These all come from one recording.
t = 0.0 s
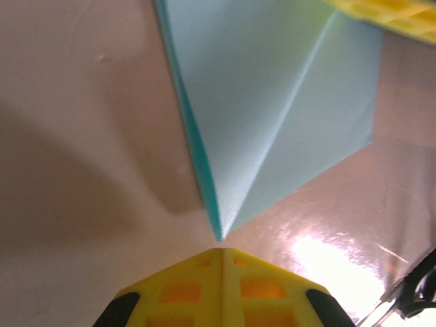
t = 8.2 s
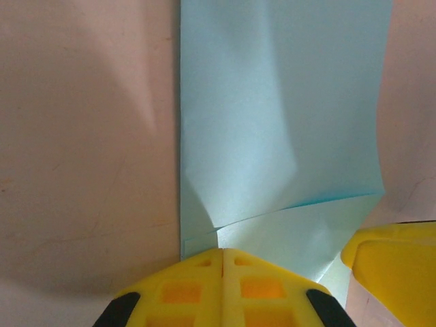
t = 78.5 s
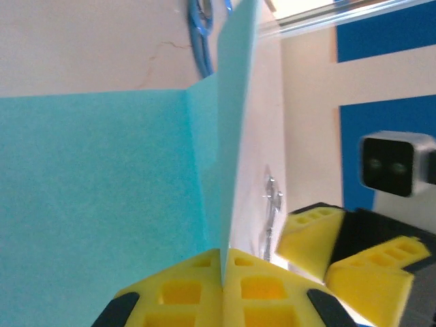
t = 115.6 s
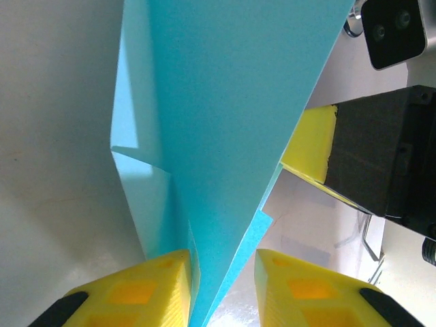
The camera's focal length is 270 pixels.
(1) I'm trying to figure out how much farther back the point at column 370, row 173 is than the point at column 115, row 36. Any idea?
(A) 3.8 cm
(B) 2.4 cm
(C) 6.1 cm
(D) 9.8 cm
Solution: B
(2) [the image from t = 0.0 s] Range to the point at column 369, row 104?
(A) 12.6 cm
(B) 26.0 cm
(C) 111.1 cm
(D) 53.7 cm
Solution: A
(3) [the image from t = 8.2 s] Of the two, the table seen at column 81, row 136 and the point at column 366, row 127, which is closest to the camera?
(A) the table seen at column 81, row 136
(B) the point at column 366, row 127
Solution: A
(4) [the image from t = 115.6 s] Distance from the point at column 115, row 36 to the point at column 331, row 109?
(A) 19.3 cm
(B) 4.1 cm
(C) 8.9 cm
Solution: C
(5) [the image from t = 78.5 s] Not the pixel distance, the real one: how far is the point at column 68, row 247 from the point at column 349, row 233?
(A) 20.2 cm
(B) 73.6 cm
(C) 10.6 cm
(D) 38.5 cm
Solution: A
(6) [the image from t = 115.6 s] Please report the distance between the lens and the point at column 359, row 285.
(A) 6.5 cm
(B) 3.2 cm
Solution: A
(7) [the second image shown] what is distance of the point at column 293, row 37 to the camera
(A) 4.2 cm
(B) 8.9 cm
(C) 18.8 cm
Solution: B
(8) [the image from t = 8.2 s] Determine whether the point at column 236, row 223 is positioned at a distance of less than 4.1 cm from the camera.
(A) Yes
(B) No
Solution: B
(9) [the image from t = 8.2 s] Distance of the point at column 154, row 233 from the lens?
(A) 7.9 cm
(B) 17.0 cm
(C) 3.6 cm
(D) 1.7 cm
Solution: A
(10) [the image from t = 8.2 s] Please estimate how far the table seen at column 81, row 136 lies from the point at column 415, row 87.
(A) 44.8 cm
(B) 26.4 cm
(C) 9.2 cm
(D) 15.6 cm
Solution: D
